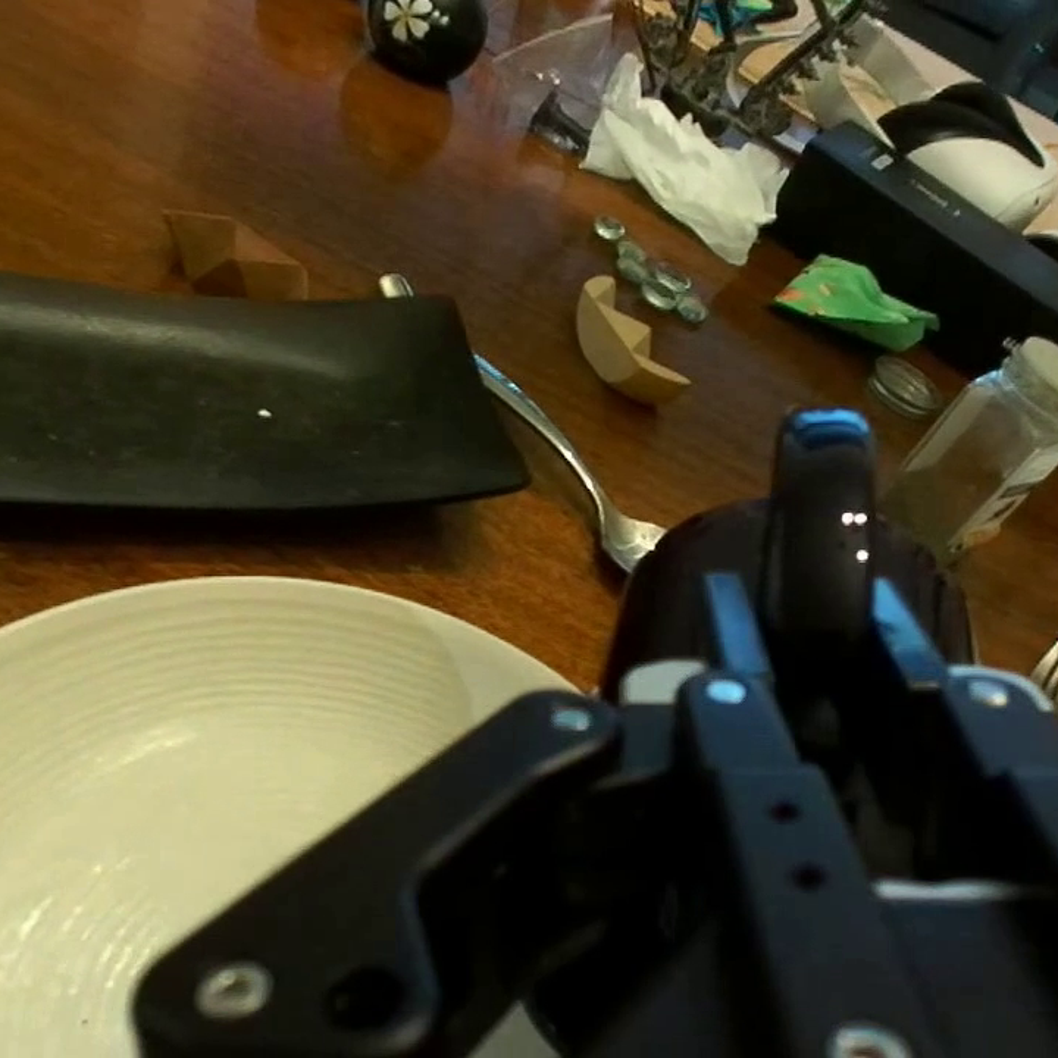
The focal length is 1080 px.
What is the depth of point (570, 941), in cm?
11.9
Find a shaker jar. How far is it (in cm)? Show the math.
Location: (998, 443)
Opposite edges: (949, 407), (1032, 486)
Apparent size = sqrt((1032 - 949)^2 + (486 - 407)^2) = 115 px
Actual size: about 4.9 cm
Depth = focal length * actual size / apparent size = 1080 * 4.9 / 115 = 46.0 cm
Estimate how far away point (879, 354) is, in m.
0.642
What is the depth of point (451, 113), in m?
0.610
